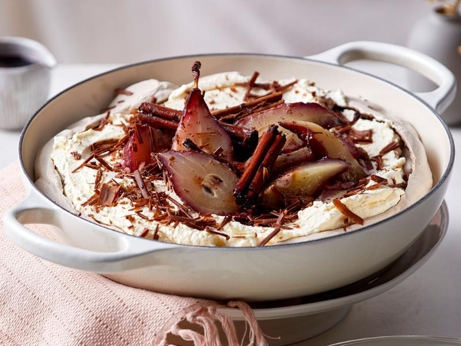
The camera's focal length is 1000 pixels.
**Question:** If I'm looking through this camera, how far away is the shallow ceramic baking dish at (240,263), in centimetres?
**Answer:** 60.5

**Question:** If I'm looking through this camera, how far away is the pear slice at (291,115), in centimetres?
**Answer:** 74.0

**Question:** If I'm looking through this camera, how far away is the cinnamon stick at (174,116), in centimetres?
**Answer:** 73.7

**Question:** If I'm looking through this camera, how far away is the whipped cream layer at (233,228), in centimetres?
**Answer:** 64.7

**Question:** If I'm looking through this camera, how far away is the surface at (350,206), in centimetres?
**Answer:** 65.7

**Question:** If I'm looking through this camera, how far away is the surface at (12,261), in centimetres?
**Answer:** 69.4

